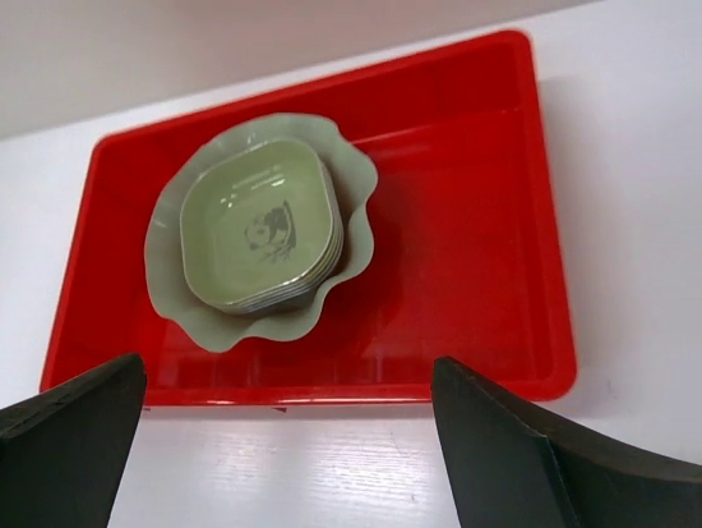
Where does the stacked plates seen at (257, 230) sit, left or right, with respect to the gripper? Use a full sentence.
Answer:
Relative to the gripper, the stacked plates seen at (257, 230) are on the left.
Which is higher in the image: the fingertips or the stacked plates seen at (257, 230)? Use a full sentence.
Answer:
The stacked plates seen at (257, 230) is higher in the image.
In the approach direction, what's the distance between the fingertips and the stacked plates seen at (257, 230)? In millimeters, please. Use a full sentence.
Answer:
Along the tool axis, the stacked plates seen at (257, 230) sit beyond the tool tip by 274 millimeters.
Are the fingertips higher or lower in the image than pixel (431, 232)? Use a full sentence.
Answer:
In the image, the fingertips appear lower than pixel (431, 232).
